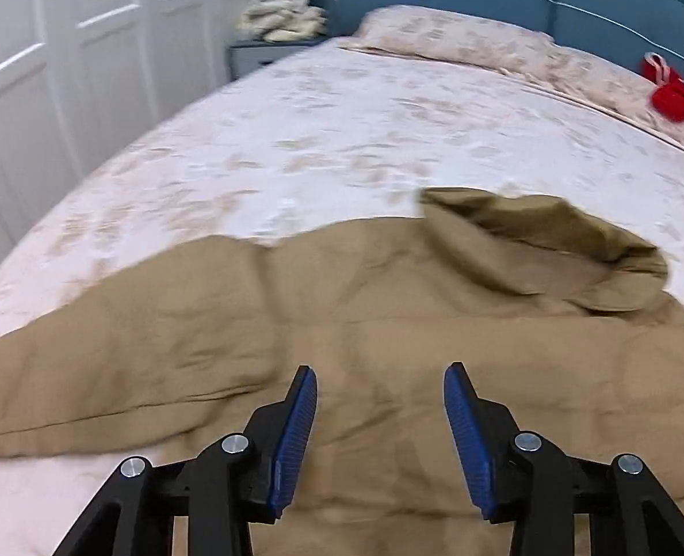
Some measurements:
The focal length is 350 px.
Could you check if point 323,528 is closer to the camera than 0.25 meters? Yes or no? yes
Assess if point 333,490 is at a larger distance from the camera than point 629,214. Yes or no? no
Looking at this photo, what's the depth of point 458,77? 0.820 meters
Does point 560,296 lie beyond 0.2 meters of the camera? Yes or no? yes
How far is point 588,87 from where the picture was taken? 0.803 meters
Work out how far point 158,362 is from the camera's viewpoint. 0.236 meters
